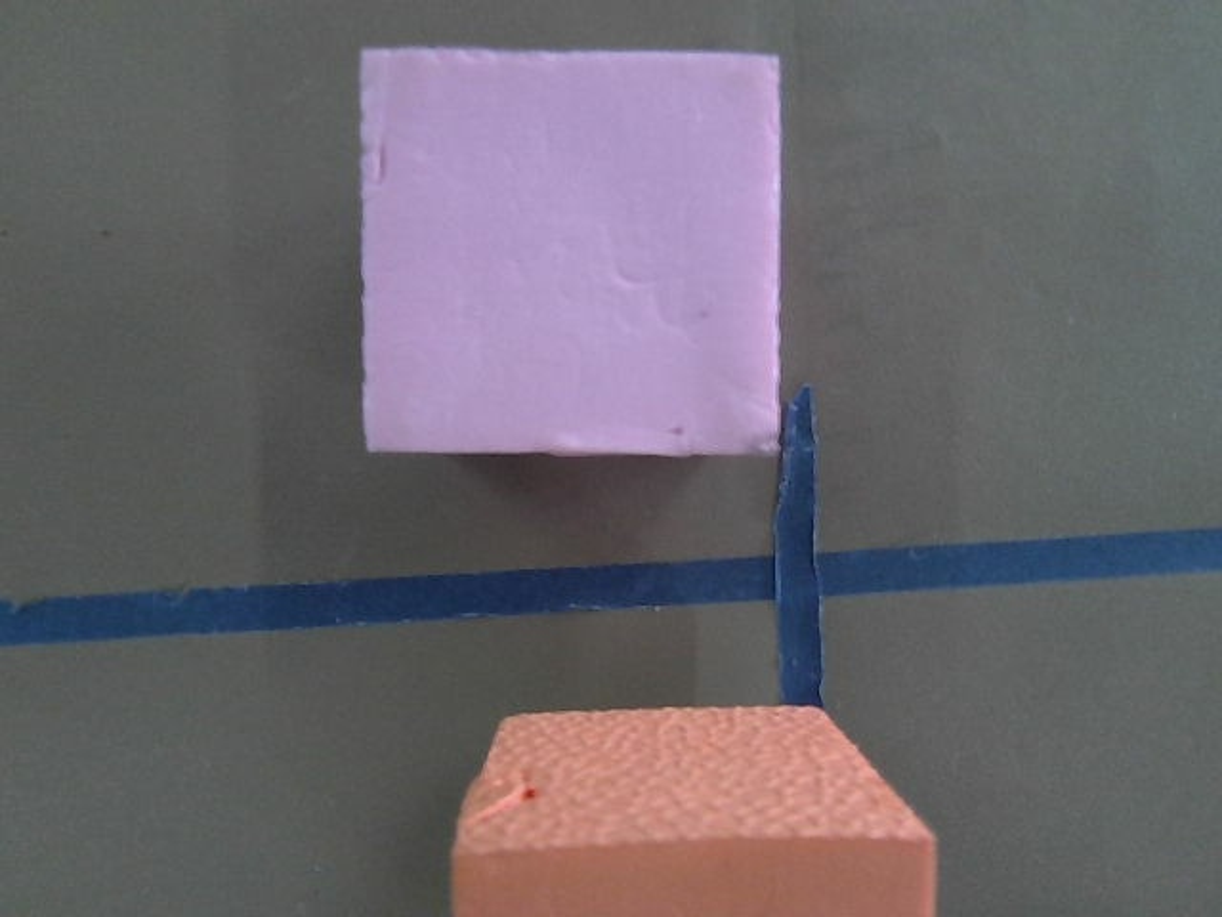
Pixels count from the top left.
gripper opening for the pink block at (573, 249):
61mm
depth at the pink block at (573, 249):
129mm
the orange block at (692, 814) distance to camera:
113mm
